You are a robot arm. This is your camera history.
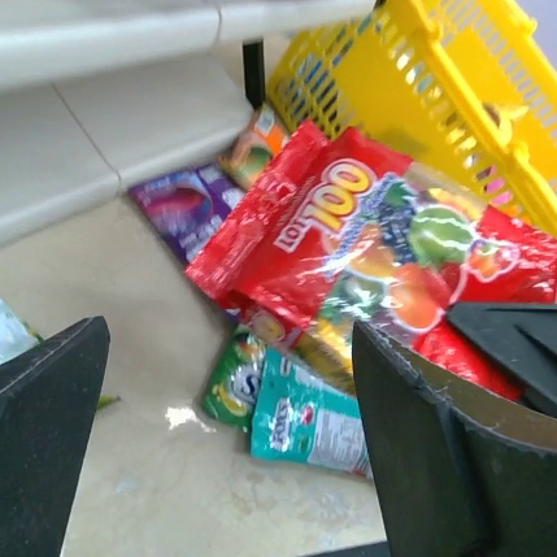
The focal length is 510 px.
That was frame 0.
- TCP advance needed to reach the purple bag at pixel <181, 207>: 28.3 cm
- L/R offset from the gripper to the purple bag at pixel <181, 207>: Left: 6.4 cm
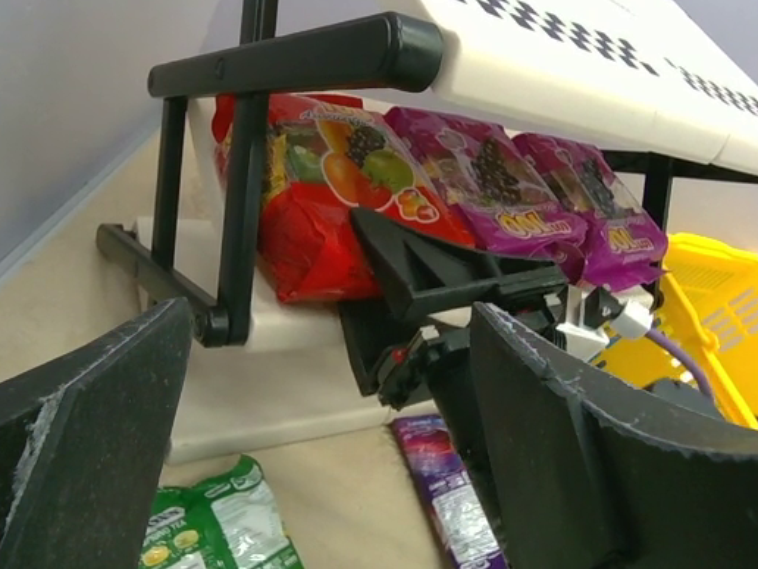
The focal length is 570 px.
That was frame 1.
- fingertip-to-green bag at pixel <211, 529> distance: 38.0 cm
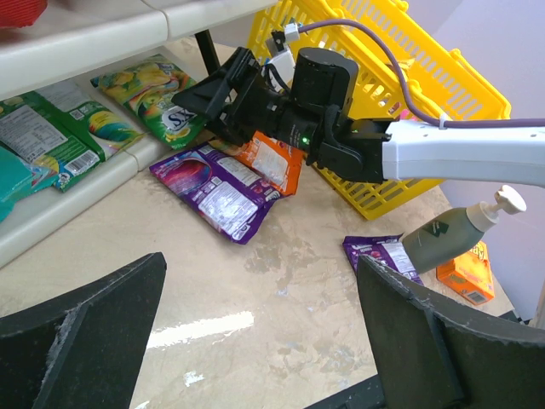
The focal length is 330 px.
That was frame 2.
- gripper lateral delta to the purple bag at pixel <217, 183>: Left: 7.4 cm
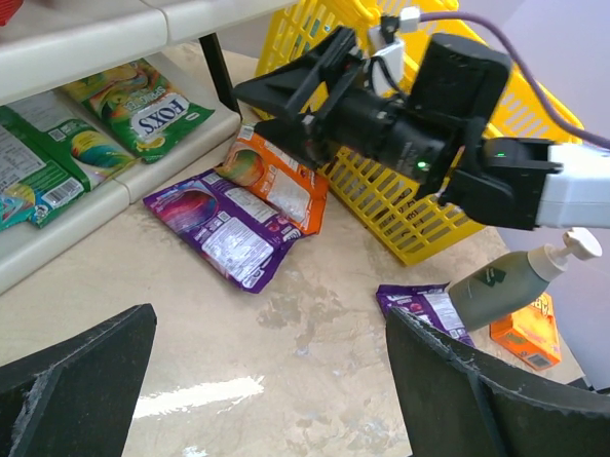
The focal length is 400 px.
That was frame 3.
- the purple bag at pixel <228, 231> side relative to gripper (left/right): Left
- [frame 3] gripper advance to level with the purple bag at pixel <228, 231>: 24.0 cm
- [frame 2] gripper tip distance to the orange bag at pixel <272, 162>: 41.4 cm
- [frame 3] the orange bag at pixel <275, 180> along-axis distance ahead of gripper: 34.8 cm
